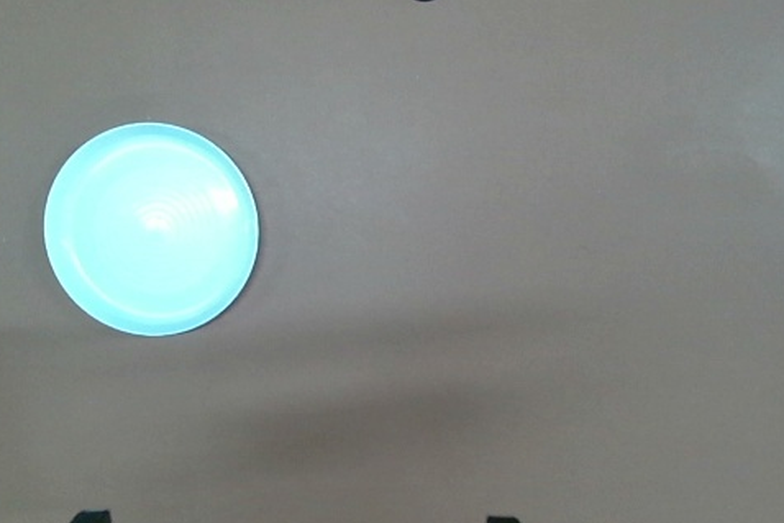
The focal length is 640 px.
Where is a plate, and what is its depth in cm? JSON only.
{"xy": [151, 220], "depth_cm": 56.3}
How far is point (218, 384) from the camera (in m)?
0.59
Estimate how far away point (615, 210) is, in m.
0.59
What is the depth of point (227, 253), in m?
0.57
